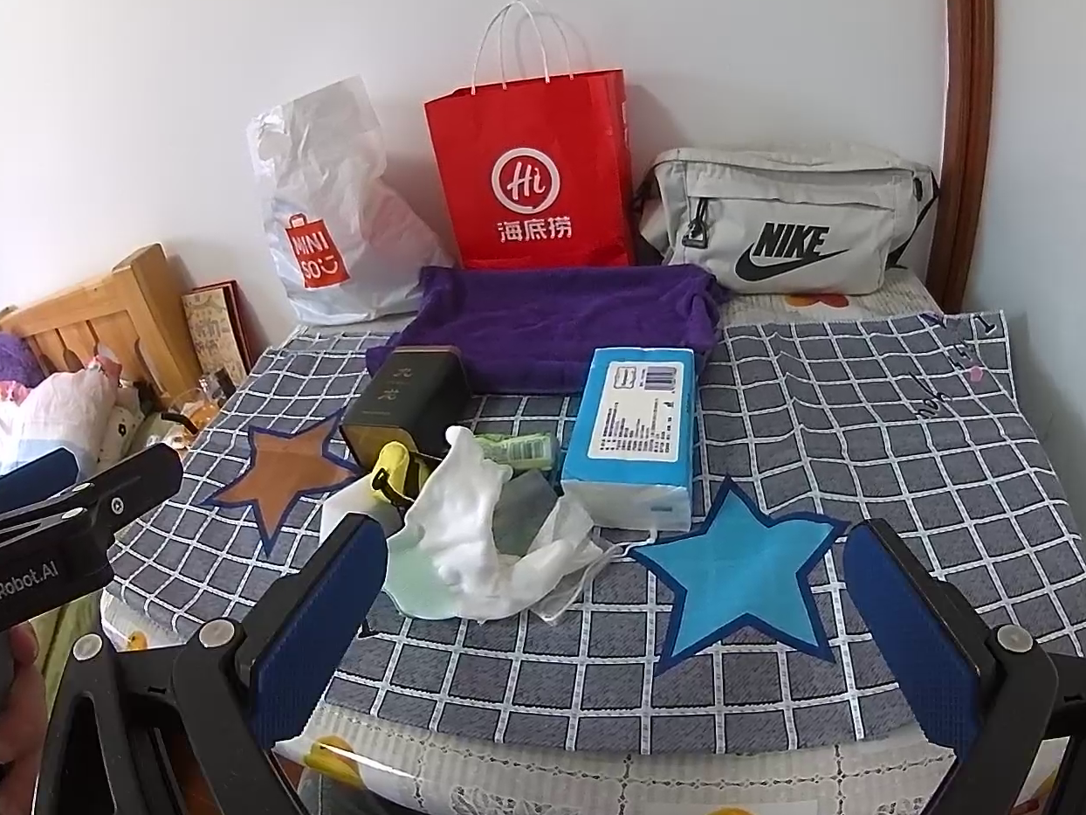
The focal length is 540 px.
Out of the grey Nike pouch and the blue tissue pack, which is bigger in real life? the grey Nike pouch
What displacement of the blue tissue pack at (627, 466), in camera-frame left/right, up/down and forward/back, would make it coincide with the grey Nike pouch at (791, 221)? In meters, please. 0.204m right; 0.245m up; 0.237m forward
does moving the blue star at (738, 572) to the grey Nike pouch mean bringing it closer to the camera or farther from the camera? farther
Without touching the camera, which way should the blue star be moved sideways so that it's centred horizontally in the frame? left
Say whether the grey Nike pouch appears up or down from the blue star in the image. up
